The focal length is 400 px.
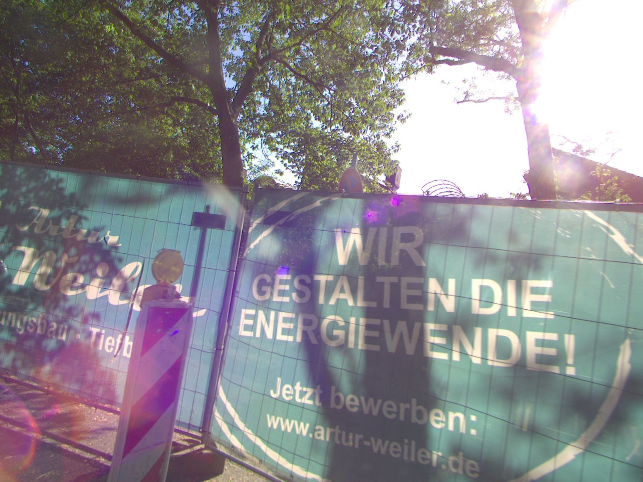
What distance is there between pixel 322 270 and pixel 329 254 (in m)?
0.11

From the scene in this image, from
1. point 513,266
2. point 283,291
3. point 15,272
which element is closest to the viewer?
point 513,266

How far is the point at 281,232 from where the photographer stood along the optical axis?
2.74 metres

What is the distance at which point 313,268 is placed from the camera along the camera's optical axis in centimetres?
255

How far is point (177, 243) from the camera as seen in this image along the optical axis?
308 cm

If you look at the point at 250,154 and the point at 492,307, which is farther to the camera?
the point at 250,154

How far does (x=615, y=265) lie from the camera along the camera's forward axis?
182cm

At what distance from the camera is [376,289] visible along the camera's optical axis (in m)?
2.34

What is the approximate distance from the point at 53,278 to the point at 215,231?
1554 mm

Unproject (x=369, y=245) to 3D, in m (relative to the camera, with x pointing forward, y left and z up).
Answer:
(2.41, -0.29, -0.03)

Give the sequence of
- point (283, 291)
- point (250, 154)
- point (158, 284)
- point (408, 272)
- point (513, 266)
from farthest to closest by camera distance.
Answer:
point (250, 154), point (158, 284), point (283, 291), point (408, 272), point (513, 266)

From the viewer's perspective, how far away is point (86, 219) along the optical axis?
330 centimetres

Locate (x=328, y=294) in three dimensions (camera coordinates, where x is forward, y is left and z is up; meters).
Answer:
(2.47, -0.05, -0.32)

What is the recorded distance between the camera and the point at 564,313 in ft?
6.16

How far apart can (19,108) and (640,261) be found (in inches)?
787

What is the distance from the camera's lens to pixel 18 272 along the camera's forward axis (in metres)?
3.41

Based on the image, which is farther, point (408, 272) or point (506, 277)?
point (408, 272)

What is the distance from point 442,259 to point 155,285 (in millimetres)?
2150

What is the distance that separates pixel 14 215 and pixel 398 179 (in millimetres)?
22811

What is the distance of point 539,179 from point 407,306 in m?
6.04

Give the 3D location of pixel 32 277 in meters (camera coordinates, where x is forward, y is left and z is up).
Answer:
(3.37, 2.50, -0.30)

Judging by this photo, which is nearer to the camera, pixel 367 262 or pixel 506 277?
pixel 506 277

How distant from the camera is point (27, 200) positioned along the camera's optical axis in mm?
3489
